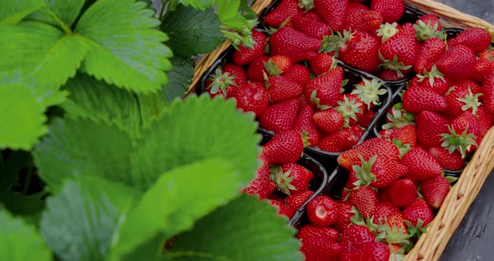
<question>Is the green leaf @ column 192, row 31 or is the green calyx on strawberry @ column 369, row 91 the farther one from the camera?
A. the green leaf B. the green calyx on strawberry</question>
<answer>B</answer>
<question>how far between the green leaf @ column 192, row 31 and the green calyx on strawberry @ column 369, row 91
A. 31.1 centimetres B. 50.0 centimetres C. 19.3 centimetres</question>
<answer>C</answer>
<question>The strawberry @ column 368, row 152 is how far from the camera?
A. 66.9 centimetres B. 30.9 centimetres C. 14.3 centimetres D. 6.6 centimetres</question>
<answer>A</answer>
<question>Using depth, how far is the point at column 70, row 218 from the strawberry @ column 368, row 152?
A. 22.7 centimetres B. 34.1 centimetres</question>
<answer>B</answer>
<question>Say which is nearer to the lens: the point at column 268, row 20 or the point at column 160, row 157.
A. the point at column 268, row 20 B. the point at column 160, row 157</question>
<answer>B</answer>
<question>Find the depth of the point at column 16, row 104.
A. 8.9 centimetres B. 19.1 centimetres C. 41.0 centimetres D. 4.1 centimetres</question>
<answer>C</answer>
